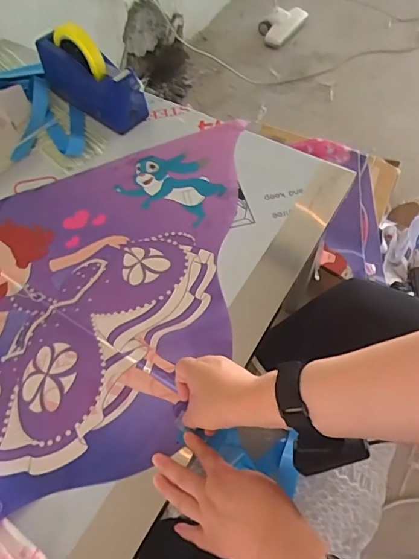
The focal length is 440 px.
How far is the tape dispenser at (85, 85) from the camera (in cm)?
74.9
